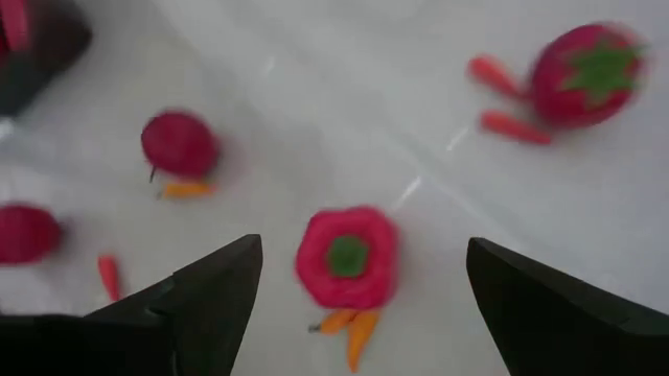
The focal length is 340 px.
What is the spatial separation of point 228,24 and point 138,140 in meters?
0.170

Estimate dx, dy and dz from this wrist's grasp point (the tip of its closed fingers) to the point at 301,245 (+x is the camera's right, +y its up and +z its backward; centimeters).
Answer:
(-3.5, -2.0, -12.7)

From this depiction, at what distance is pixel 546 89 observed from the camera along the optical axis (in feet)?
0.748

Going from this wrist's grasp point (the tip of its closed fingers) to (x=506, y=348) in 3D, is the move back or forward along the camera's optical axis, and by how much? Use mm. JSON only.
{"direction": "back", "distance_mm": 22}

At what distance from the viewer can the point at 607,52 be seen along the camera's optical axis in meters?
0.209

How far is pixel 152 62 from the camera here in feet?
1.353

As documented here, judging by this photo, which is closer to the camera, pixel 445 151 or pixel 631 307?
pixel 631 307

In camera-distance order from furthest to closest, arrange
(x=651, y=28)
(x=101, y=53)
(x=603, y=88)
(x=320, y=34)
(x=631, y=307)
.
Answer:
1. (x=101, y=53)
2. (x=320, y=34)
3. (x=651, y=28)
4. (x=603, y=88)
5. (x=631, y=307)

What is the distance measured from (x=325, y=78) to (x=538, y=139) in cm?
19.7

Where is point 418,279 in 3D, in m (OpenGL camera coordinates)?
(0.066, -0.072, -0.275)

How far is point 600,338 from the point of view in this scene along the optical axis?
0.060 meters

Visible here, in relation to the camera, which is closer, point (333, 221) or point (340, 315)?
point (333, 221)

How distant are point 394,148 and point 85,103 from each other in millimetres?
406

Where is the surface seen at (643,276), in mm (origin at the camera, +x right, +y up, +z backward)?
(213, -60, -234)

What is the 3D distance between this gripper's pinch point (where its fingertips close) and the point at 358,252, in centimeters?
11.4

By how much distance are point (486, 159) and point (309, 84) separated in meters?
0.182

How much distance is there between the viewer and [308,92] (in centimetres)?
33.9

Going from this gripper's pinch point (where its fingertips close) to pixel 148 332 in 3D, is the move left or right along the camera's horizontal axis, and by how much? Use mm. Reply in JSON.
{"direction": "left", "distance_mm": 39}

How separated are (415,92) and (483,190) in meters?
0.106

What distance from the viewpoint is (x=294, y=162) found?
1.077 feet

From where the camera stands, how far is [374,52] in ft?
1.070

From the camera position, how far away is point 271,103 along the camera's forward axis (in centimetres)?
34.9

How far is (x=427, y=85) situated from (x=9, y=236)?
43.7cm

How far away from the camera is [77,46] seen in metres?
0.439

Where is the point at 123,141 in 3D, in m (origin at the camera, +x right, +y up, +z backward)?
(-0.253, 0.058, -0.400)

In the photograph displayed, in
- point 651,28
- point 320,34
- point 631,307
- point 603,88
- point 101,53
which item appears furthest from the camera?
point 101,53

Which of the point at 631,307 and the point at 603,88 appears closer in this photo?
the point at 631,307
